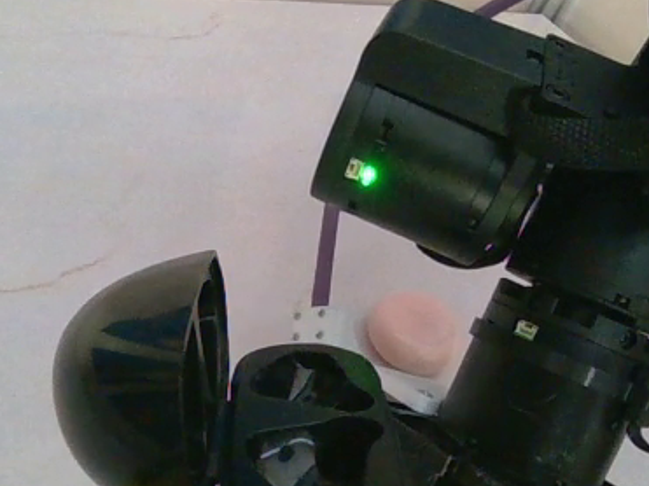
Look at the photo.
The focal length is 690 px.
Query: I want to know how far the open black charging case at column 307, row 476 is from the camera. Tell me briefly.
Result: About 2.9 in from the camera.
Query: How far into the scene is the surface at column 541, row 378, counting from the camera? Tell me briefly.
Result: 8.1 in from the camera.
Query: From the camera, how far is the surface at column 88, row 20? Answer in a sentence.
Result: I'd say 20.0 in.
